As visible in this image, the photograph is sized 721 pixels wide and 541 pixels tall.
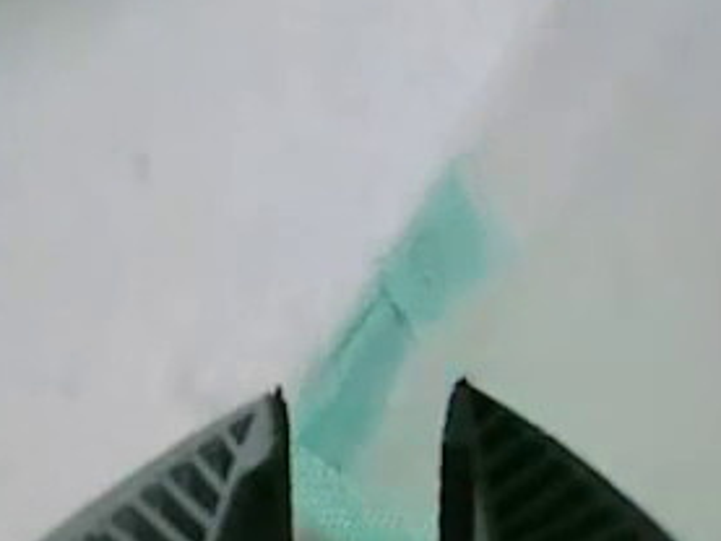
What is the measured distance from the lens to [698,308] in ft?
0.668

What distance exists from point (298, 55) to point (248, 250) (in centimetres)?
5.1

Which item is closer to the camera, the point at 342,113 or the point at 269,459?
the point at 269,459

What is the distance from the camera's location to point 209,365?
24.3 cm

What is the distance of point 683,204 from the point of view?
0.701ft

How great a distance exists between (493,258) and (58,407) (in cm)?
10.0

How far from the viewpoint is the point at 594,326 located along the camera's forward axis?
210 mm

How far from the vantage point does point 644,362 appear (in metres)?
0.203

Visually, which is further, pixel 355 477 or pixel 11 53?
pixel 11 53

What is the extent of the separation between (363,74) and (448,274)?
0.192 feet

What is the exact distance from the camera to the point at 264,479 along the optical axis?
0.123 m

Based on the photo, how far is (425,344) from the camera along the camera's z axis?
0.215 metres

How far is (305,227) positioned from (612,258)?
6.7 centimetres

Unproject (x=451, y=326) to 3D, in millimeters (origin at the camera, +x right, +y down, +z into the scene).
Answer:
(17, 10, 219)

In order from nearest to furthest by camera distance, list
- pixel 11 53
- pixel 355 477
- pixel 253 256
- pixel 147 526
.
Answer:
pixel 147 526 < pixel 355 477 < pixel 253 256 < pixel 11 53

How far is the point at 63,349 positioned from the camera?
0.262 meters

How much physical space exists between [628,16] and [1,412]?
0.521 feet

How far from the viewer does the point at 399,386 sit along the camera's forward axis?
0.680ft

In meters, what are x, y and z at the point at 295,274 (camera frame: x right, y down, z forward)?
(-0.013, 0.001, 0.244)

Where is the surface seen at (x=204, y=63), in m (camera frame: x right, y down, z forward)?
(-0.038, -0.051, 0.285)

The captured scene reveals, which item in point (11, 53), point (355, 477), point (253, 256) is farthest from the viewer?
point (11, 53)

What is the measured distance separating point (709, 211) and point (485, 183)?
0.045 metres

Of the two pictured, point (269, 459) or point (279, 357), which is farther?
point (279, 357)
